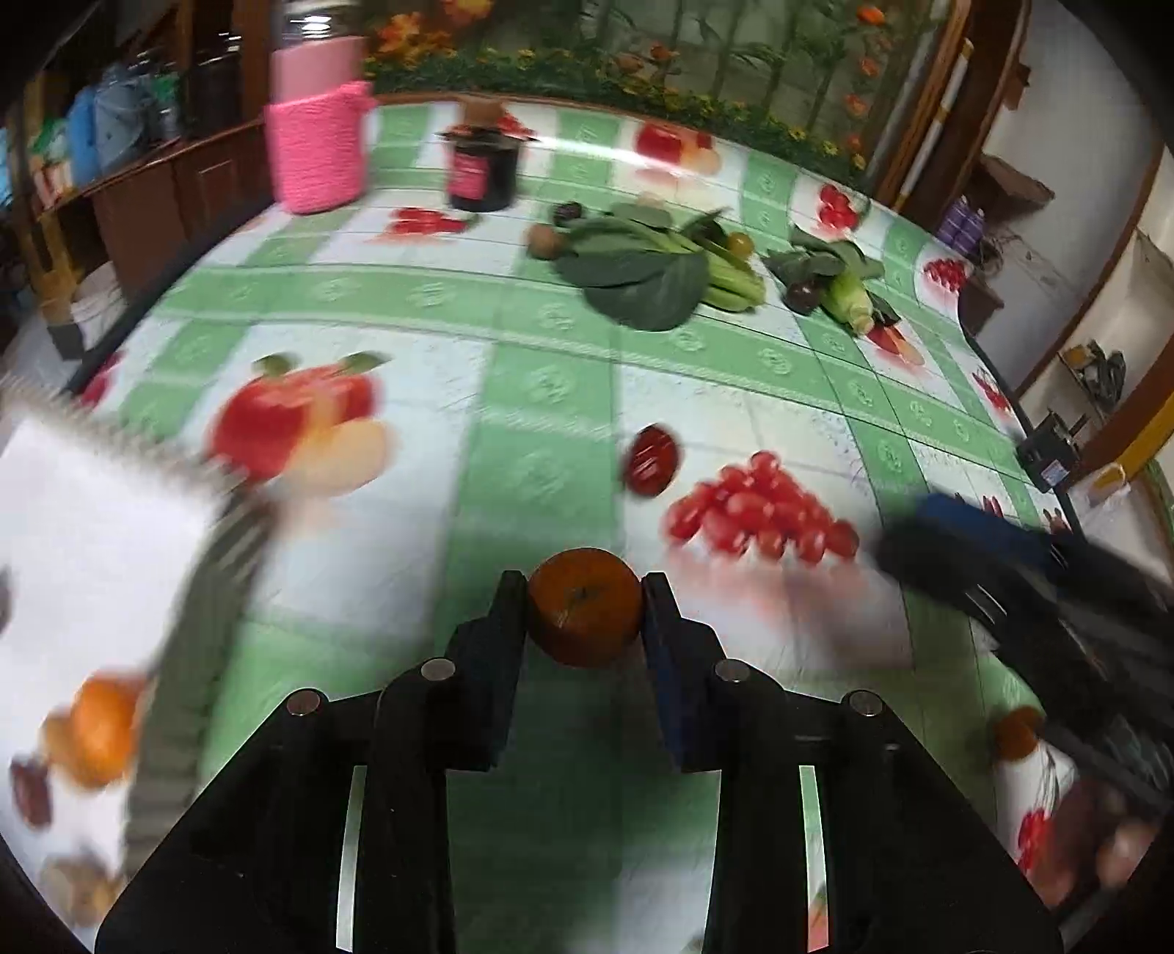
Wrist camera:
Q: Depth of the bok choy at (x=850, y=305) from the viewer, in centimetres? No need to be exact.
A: 28 centimetres
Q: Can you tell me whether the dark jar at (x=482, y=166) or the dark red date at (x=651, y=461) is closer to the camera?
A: The dark red date
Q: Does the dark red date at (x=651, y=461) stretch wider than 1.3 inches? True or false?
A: False
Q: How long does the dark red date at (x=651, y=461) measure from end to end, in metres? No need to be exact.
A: 0.03 metres
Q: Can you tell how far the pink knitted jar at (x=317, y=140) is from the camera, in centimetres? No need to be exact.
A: 22 centimetres
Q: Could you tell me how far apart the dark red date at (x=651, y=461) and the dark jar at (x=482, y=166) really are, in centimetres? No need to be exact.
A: 26 centimetres
